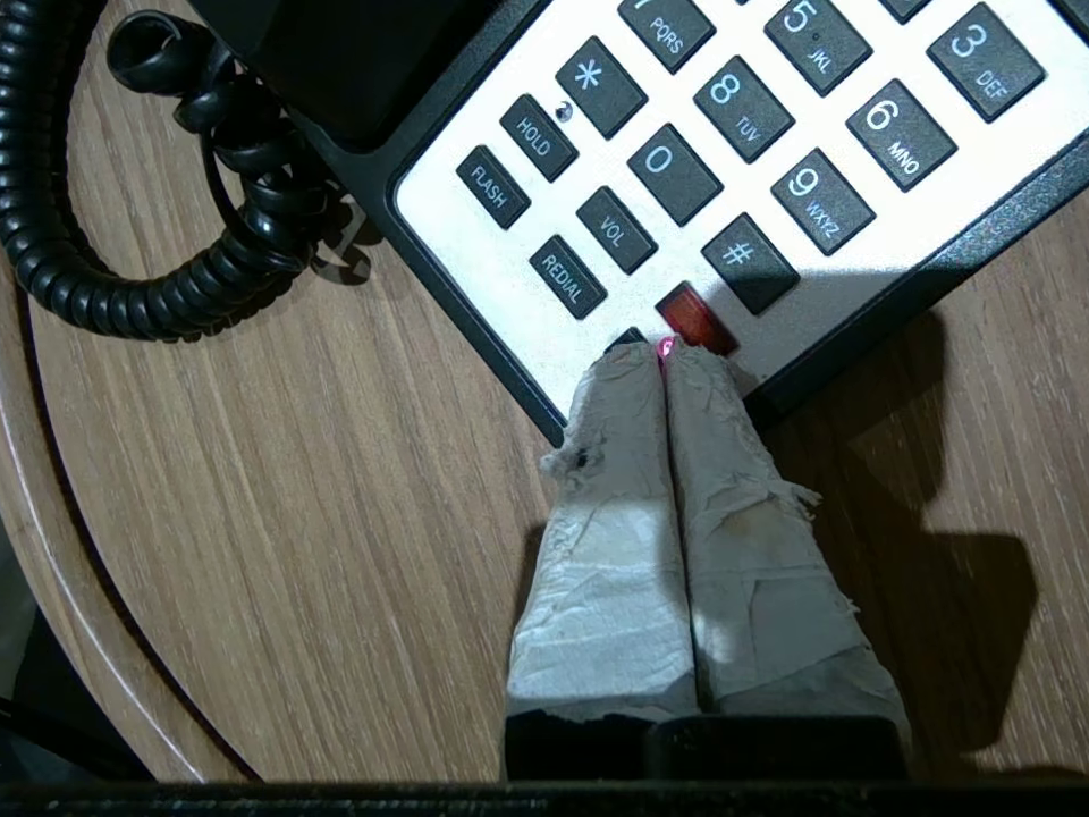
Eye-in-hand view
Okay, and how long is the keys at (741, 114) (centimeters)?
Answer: 1.5 centimeters
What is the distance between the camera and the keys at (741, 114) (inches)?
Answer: 4.7 inches
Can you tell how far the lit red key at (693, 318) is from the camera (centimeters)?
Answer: 12.9 centimeters
